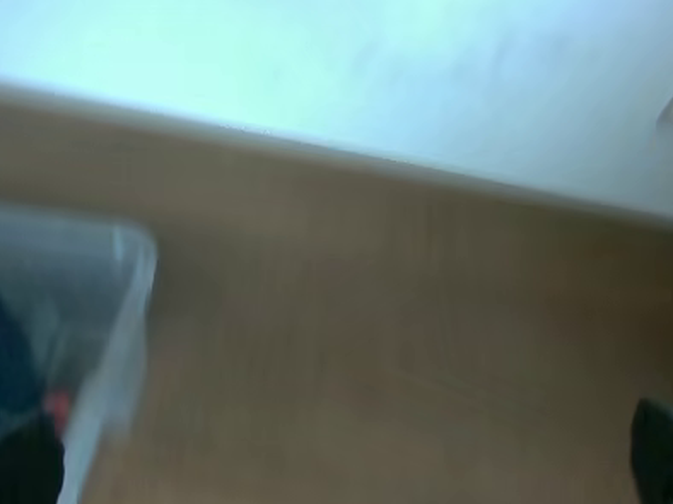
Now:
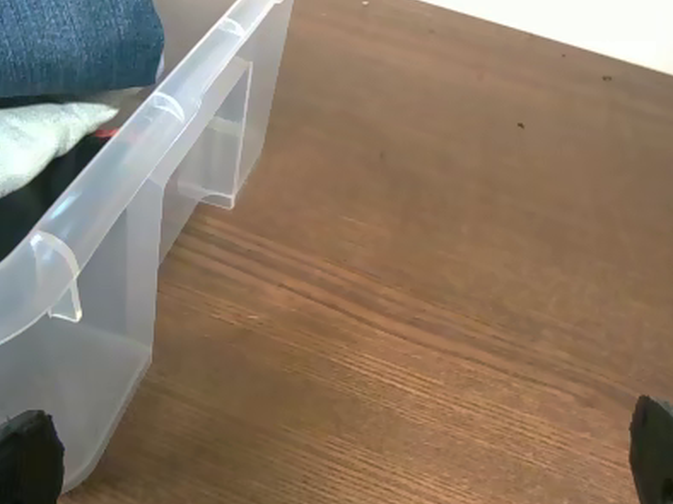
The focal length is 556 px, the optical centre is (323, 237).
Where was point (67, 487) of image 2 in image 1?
on the gripper
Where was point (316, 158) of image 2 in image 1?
[189, 343]
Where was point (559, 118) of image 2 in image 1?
[386, 250]
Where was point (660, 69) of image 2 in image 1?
[477, 169]
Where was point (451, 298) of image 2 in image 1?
[289, 458]
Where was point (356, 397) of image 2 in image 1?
out of view
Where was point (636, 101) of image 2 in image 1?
[452, 213]
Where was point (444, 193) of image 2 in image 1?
[288, 357]
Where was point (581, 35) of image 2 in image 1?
[411, 148]
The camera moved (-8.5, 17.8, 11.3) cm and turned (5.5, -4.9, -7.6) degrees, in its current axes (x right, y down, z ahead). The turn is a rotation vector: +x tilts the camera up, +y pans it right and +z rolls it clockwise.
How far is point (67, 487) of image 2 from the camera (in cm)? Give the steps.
In image 1: it moves with the camera, so can't triangulate
Estimated depth ≈ 8.9 cm
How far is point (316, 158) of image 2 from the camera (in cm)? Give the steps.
In image 1: (189, 343)
Lens distortion: small
With the camera's turn undone = (189, 343) rotated by (-5.5, 4.9, 7.6) degrees = (220, 381)
Shift in y = 381 − 158 = 223 px
Pixels from centre = 381 − 237 = 144 px
Depth = (focal length × move down − pixels from centre × move ahead) ÷ shift = (556 × 17.8 − 144 × 11.3) ÷ 223 = (9896.8 − 1627.2) ÷ 223 = 8269.6 ÷ 223 = 37.1 cm
